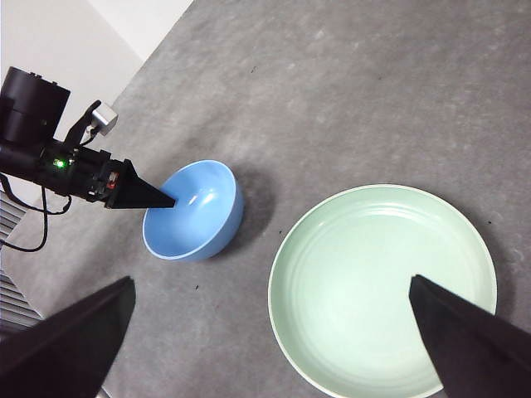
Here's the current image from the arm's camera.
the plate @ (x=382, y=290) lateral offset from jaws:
10.2 centimeters right
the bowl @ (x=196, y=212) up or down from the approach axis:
down
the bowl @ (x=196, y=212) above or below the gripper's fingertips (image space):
above
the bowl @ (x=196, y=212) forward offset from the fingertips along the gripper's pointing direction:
35.5 centimeters
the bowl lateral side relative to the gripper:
left
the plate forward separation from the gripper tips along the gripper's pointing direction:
18.7 centimeters
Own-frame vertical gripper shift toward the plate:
down
